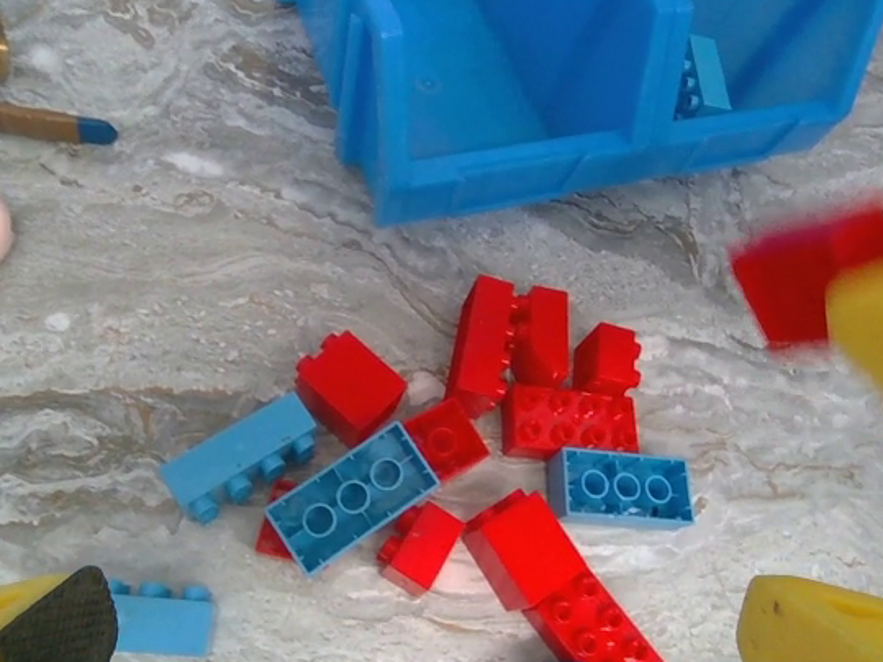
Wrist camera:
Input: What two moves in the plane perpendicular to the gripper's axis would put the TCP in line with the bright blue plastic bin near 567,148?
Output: Right 77 mm, up 32 mm.
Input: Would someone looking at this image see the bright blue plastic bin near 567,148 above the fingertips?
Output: Yes.
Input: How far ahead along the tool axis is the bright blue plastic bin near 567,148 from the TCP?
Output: 283 mm.
